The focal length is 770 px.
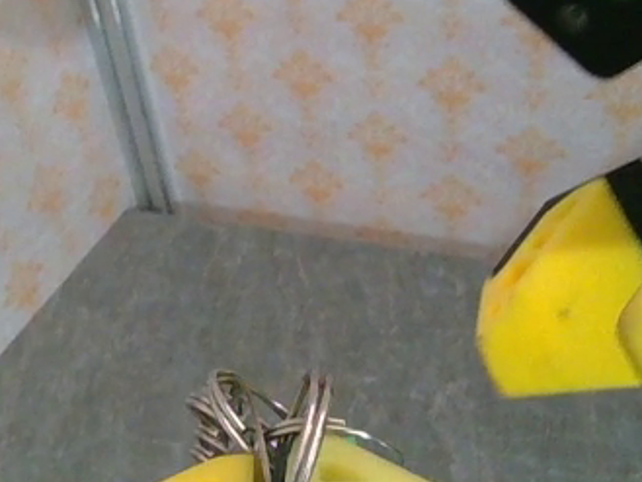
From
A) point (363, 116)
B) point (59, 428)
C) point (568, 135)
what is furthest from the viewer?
point (363, 116)

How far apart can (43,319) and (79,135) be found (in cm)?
18.6

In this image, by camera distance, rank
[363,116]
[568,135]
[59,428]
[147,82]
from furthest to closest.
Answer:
[147,82] > [363,116] > [568,135] > [59,428]

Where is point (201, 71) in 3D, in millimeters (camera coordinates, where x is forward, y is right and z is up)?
(766, -121, 173)

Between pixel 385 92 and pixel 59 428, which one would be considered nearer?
pixel 59 428

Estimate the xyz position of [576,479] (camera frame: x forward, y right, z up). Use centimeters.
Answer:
(55.2, 17.5, -16.3)

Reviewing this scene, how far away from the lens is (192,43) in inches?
29.46

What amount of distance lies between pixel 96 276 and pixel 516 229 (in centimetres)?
42.0

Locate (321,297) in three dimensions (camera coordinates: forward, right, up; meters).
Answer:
(0.718, -0.001, -0.051)

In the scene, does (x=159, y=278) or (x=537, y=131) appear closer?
(x=537, y=131)

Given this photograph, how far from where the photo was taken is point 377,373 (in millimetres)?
640

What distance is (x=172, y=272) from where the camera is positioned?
2.511 ft

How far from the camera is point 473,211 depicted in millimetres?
766

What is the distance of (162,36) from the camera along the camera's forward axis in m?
0.75

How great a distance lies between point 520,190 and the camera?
73.1 cm

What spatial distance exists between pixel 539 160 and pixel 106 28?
43.5 centimetres

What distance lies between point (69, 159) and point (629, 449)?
21.78 inches

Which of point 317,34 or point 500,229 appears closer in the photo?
point 317,34

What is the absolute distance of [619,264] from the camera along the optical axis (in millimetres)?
199

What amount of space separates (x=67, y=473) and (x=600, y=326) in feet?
1.64

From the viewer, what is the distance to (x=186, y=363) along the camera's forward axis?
66.8cm

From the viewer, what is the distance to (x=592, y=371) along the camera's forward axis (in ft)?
0.62

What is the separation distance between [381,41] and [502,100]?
118 mm
